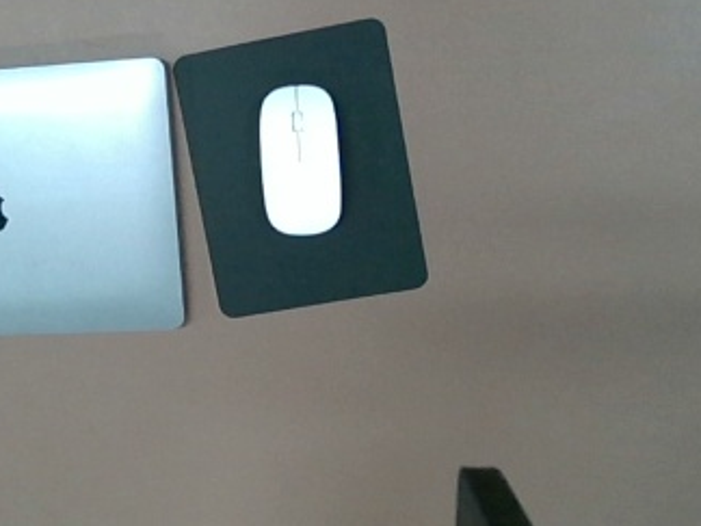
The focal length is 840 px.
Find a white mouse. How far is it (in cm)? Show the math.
Position in the image: (301, 156)
Edges: (296, 85), (304, 234)
Size in pixels = sqrt((304 - 296)**2 + (234 - 85)**2) = 149 px
Physical size ~ 11.1 cm
Depth = focal length * physical size / size in pixels = 840 * 11.1 / 149 = 62.6 cm
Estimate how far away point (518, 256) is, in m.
0.638
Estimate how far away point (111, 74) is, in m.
0.642
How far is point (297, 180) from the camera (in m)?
0.624
